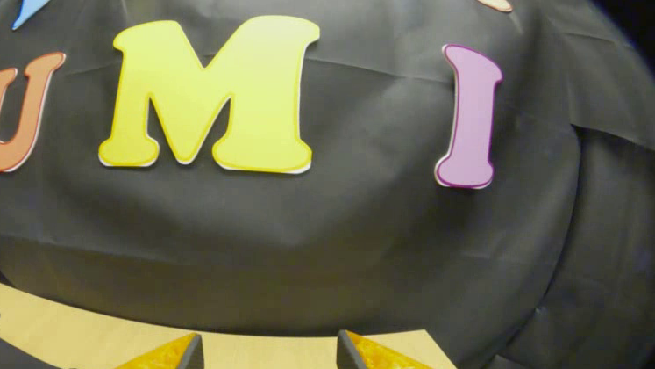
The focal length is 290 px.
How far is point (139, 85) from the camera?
374 mm

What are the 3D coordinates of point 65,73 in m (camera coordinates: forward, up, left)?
(0.332, 0.286, 0.485)

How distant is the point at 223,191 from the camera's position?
41.9 cm

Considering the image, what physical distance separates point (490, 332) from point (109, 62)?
1.146m

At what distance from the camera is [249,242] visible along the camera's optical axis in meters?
0.433

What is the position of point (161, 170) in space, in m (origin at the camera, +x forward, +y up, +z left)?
(0.395, 0.034, 0.263)

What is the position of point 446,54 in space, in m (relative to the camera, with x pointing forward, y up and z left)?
(0.433, 0.270, -0.227)

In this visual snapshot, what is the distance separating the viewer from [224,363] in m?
0.370

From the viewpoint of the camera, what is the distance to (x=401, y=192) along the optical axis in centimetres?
47.4

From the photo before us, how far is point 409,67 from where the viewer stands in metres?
0.465

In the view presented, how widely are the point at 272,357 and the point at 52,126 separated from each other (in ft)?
2.177

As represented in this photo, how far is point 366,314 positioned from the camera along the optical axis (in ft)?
1.699

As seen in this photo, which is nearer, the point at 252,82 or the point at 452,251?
the point at 252,82

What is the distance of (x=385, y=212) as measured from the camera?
475 mm

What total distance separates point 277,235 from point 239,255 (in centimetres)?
7.4

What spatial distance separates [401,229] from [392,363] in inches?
16.00

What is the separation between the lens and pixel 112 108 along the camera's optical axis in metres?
0.366

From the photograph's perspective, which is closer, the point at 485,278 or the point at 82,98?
the point at 82,98

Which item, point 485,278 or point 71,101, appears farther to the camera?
point 485,278

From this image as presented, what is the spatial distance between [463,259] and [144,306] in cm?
66.8

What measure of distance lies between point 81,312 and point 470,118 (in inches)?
36.00
